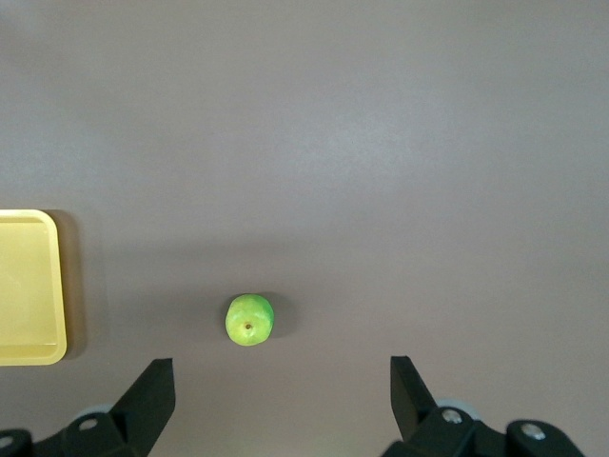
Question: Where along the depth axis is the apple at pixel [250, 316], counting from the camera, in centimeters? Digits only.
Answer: 57.5

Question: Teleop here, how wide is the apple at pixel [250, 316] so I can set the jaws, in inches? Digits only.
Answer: 2.9

